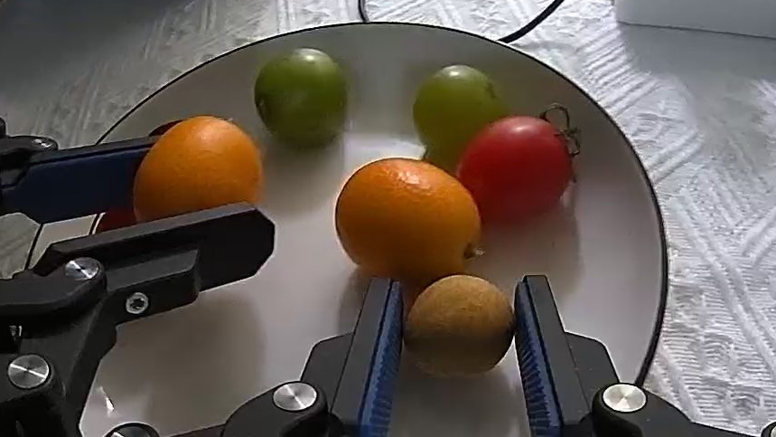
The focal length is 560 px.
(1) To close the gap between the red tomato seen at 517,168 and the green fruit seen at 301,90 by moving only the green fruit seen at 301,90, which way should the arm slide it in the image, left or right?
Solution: right
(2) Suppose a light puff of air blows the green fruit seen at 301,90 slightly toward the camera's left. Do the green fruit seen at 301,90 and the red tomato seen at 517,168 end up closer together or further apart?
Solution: further apart
